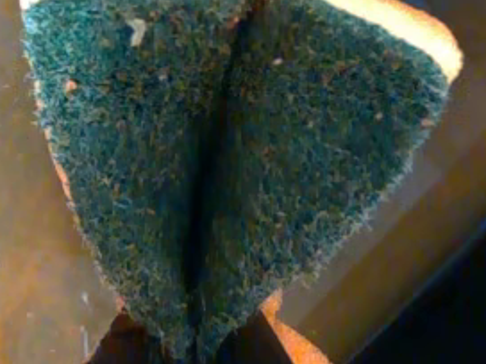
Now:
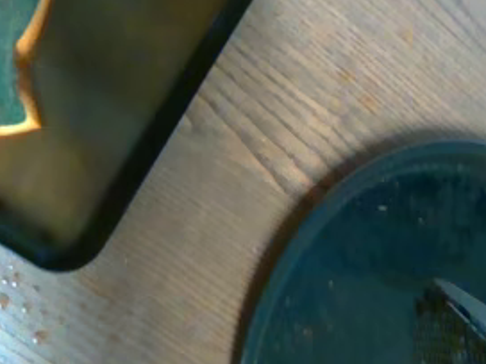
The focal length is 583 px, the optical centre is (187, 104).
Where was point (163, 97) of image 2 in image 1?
[421, 272]
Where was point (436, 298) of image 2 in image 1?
on the gripper
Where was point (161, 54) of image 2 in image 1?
[448, 176]
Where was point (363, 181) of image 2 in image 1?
out of view
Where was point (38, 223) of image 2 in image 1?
out of view
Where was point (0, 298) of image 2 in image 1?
out of view
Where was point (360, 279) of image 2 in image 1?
out of view
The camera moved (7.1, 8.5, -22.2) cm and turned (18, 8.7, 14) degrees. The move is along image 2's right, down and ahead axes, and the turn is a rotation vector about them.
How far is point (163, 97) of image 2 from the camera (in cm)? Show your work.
Match in image 1: (421, 272)
Lens distortion: small
Without the rotation = (421, 272) rotated by (-18, -8.7, -14) degrees = (406, 419)
Parallax in y = 419 - 97 = 322 px
Pixels from centre = 419 - 104 = 315 px
Depth = (focal length * move down - pixels from centre * move ahead) / parallax = (583 * 8.5 - 315 * (-22.2)) / 322 = (4955.5 - (-6993)) / 322 = 11948.5 / 322 = 37.1 cm
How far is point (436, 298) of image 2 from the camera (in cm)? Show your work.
Match in image 1: it moves with the camera, so can't triangulate
Depth ~ 8.9 cm
